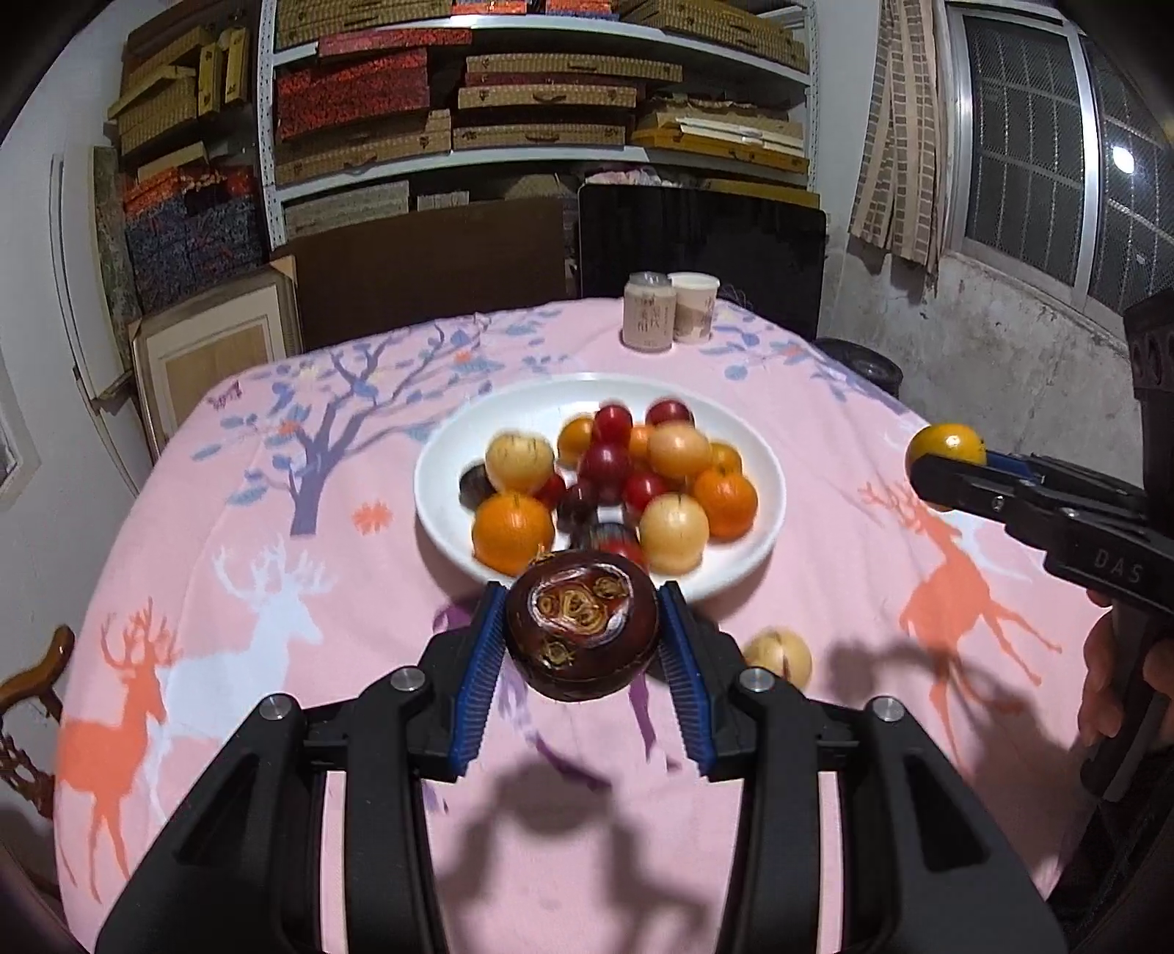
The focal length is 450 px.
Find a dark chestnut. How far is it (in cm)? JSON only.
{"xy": [580, 614], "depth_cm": 10.3}
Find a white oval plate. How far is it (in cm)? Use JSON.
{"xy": [544, 405], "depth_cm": 39.7}
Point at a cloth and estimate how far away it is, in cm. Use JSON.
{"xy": [271, 561], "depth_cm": 26.6}
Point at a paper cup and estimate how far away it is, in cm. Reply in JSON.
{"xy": [695, 286], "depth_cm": 52.1}
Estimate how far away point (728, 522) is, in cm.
27.0
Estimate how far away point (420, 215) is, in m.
1.090
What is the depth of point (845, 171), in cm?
120.1
